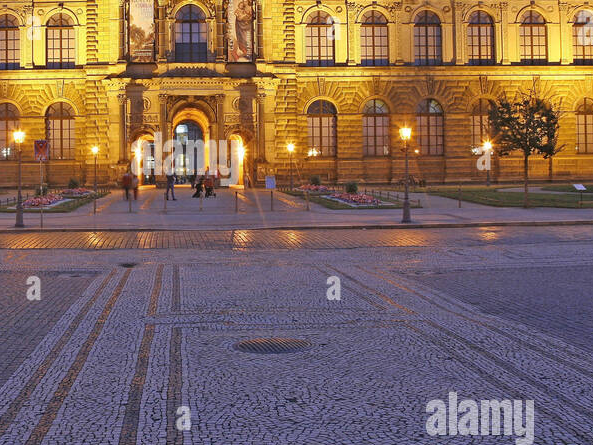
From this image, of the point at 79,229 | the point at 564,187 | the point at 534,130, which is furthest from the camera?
the point at 564,187

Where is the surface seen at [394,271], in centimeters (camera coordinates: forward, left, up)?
(1666, -181, -92)

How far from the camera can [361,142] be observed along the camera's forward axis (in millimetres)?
61119

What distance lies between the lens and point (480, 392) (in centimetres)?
769

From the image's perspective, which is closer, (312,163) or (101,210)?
(101,210)

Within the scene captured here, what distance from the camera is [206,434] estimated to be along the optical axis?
6291 millimetres

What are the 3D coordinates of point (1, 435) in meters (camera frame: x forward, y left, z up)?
(6.13, 2.16, -1.57)

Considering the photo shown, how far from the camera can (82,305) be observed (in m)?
12.2

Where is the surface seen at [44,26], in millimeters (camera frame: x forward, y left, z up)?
(58427, 17605, 13741)

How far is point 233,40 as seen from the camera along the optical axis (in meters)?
57.4

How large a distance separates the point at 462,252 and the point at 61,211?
65.2 feet

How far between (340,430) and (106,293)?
7695mm

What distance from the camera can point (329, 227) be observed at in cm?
2767

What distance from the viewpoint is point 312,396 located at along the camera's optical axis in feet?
24.4

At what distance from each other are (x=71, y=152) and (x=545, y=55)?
112ft

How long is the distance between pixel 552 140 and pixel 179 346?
37956 millimetres

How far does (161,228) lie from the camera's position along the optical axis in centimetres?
2706

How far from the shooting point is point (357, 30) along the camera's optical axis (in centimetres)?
6112

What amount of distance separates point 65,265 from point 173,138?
48.2m

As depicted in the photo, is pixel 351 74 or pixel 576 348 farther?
pixel 351 74

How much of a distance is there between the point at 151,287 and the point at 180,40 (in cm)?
4626

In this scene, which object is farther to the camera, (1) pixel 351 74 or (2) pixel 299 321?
(1) pixel 351 74

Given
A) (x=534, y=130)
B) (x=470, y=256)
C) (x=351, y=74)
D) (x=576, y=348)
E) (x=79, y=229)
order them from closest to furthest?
(x=576, y=348), (x=470, y=256), (x=79, y=229), (x=534, y=130), (x=351, y=74)
